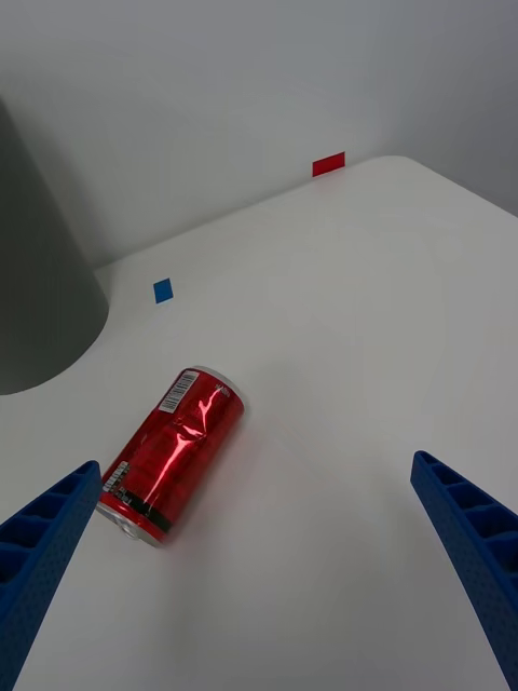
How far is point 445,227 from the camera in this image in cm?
40.0

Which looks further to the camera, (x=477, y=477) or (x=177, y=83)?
(x=177, y=83)

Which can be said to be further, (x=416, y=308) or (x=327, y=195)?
(x=327, y=195)

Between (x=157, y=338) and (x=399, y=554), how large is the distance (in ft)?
0.879

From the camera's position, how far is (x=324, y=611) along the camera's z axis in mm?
214

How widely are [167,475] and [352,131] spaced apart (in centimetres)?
45.8

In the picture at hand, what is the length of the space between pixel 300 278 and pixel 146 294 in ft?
0.541

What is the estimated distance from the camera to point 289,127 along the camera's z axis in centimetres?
48.3

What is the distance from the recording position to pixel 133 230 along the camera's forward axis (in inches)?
20.03

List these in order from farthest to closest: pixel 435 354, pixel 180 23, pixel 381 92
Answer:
pixel 381 92
pixel 180 23
pixel 435 354

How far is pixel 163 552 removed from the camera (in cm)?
25.5

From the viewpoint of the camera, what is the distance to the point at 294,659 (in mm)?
203

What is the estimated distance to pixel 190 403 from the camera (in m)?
0.264

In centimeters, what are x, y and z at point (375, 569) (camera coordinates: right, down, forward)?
(6.3, 11.6, 22.1)

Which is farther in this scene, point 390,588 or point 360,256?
point 360,256

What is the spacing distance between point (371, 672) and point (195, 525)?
12.0 cm

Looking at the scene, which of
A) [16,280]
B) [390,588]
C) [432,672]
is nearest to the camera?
[432,672]

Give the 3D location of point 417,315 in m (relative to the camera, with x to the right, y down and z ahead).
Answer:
(0.128, -0.026, 0.333)

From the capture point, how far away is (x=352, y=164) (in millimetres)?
535

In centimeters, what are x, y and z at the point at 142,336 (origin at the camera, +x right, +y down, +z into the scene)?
(-10.5, -1.2, 40.1)

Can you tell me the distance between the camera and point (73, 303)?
15.19 inches

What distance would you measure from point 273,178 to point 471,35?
267 mm

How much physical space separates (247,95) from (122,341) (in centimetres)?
29.2
